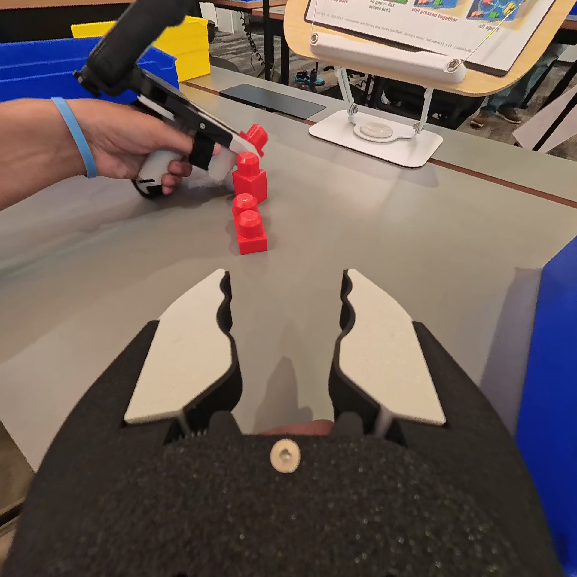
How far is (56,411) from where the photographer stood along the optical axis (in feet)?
0.57

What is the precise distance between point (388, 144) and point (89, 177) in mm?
463

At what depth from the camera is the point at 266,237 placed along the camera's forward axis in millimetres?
263

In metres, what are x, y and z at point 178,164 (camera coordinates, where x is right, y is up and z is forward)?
(-0.134, 0.151, 0.295)

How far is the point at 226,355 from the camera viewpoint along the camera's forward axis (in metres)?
0.08

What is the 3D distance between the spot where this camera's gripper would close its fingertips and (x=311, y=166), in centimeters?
31.5

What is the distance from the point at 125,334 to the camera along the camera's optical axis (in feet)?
0.69

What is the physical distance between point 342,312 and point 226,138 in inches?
10.66

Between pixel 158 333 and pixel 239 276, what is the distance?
0.17m

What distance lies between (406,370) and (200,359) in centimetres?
6.2

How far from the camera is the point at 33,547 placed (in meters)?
0.04

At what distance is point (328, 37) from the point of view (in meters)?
0.33

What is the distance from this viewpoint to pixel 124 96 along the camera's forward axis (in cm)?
35.3

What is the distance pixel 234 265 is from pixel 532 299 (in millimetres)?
312

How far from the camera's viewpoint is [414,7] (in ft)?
0.97

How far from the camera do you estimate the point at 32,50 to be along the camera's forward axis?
401mm

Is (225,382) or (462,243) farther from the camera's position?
(462,243)

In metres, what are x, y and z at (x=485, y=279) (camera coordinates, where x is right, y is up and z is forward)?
(0.213, 0.010, 0.262)

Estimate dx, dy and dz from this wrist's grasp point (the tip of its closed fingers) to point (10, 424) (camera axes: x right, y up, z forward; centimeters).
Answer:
(-19.1, -10.3, 2.4)

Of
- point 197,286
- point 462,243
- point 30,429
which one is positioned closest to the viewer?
point 197,286

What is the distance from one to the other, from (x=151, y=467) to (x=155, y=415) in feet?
0.05

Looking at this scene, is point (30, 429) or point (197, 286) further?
point (30, 429)

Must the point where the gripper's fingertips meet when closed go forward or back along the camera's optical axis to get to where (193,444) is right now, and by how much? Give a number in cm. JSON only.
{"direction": "back", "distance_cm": 9.3}

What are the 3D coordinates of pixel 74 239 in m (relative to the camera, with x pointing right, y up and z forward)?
(-0.245, 0.056, 0.276)

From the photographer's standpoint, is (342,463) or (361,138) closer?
(342,463)

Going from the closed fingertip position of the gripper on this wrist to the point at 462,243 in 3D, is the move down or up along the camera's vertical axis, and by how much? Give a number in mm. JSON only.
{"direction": "up", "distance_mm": 45}

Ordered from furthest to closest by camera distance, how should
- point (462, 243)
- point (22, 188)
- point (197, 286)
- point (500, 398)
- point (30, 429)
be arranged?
1. point (462, 243)
2. point (22, 188)
3. point (500, 398)
4. point (30, 429)
5. point (197, 286)
